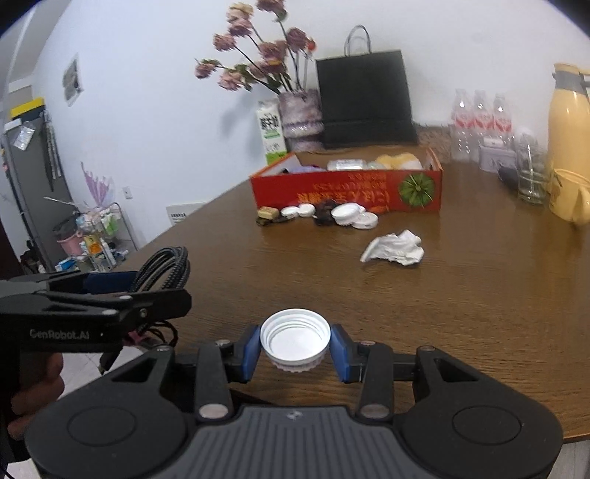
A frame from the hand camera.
Query: If the crumpled tissue and the white lid were towed in a line straight toward the camera, would the crumpled tissue be in front?
Result: no
Query: If you moved straight from the lens to each object at the same pace, which trip, to the white lid or the crumpled tissue, would be slower?
Result: the crumpled tissue
Query: Which appears later when sweeping across the photo from right to left, the white lid or the crumpled tissue?
Result: the white lid
Query: With x counting up from the image's left edge, would assigning the crumpled tissue's x to the white lid by mistake give an x that is too large or too small?
Result: too large
